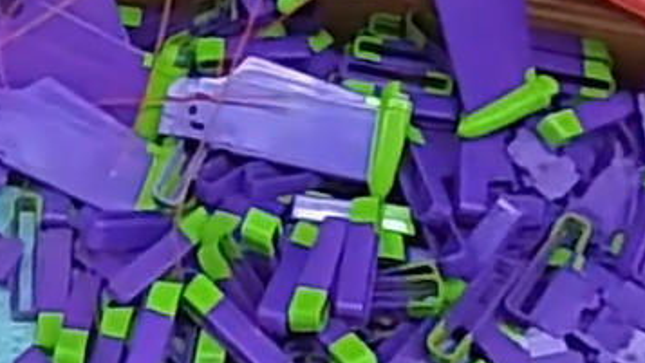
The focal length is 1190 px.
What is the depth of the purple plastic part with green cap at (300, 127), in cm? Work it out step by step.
Endpoints: (169, 88), (401, 154)
Actual size ≈ 9.1 cm
Size in pixels = √((401 - 169)² + (154 - 88)²) = 241 px
Distance = focal length · actual size / size in pixels = 1190 · 9.1 / 241 = 44.9 cm
